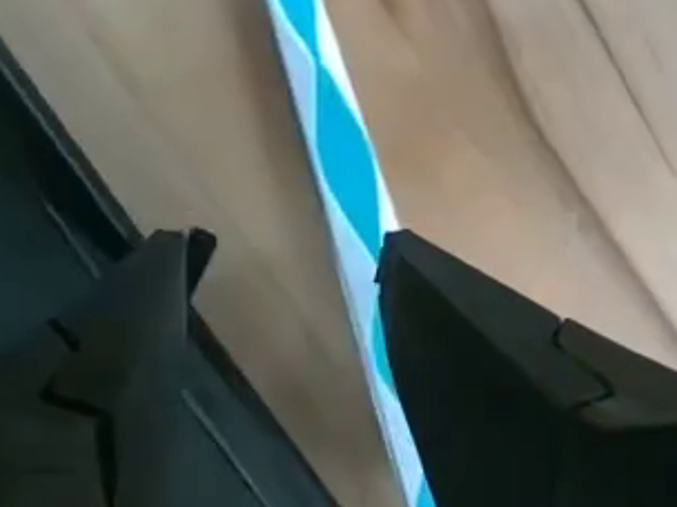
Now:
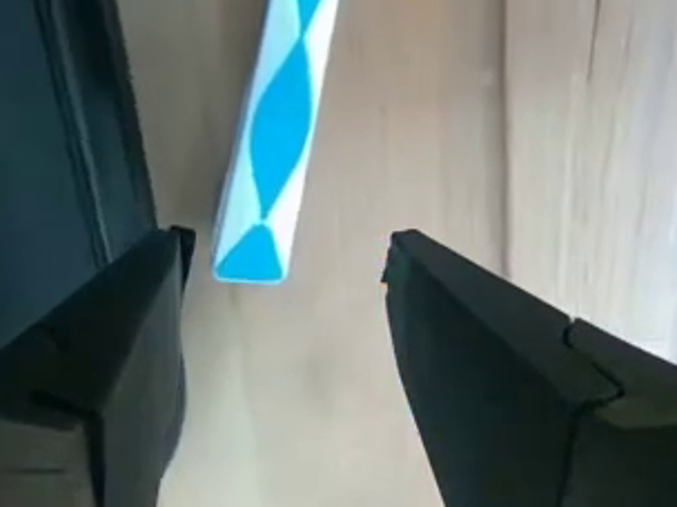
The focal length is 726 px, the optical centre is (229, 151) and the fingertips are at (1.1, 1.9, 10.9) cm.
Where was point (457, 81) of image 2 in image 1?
[551, 229]
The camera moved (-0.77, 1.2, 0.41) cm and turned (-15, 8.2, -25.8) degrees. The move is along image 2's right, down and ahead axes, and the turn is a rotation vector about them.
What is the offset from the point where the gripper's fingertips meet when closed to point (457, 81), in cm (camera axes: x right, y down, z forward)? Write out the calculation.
Same point in image 1: (551, 229)
Lens distortion: small
Without the rotation = (551, 229) rotated by (15, -8.2, 25.8) degrees = (412, 147)
Disparity in y = 147 − 81 = 66 px
Pixels from centre = 147 − 151 = -4 px
Depth = (focal length × move down − pixels from centre × move ahead) ÷ disparity = (726 × 1.2 − (-4) × 0.41) ÷ 66 = (871.2 − (-1.64)) ÷ 66 = 872.84 ÷ 66 = 13.2 cm
Right of the camera = (x − centre x) × depth ÷ focal length = (457 − 229) × 13.2 ÷ 726 = 4.1 cm
Down from the camera = (y − centre y) × depth ÷ focal length = (81 − 151) × 13.2 ÷ 726 = -1.3 cm
Offset = (right, down, depth) − fingertips = (4.1, -1.3, 13.2) − (1.1, 1.9, 10.9) = (3.0, -3.2, 2.3) cm
Between the fingers? no
